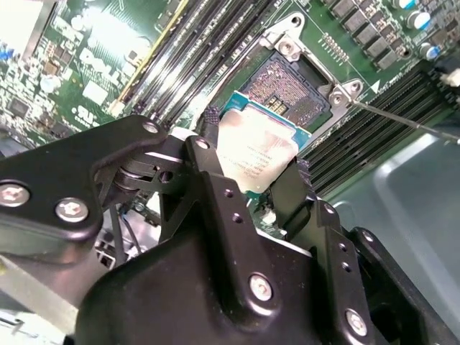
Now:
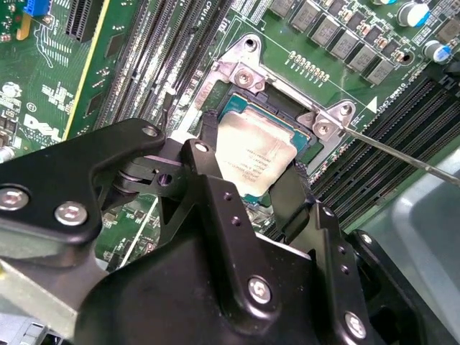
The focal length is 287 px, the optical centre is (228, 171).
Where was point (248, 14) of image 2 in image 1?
out of view
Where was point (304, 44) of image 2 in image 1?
[336, 28]
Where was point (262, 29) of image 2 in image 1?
[307, 11]
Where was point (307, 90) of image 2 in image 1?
[330, 66]
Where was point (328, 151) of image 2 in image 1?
[335, 120]
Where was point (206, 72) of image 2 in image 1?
[255, 37]
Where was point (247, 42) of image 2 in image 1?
[293, 19]
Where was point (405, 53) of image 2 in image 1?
[406, 49]
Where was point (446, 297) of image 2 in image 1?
[410, 231]
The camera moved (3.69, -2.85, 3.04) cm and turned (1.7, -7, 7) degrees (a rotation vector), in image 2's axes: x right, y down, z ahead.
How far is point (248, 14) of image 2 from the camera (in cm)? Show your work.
Same point in image 1: out of view, so can't triangulate
Estimated depth ≈ 11.9 cm
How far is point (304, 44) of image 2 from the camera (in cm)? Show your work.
Same point in image 1: (336, 28)
Lens distortion: small
With the camera's turn undone = (336, 28) rotated by (-1.7, 7, -7) degrees = (357, 17)
Disparity in x = 357 - 304 = 53 px
Pixels from centre = 357 - 228 = 129 px
Depth = (focal length × move right - pixels from centre × move ahead) / disparity = (287 × 3.69 - 129 × 3.04) / 53 = (1059.03 - 392.16) / 53 = 666.87 / 53 = 12.6 cm
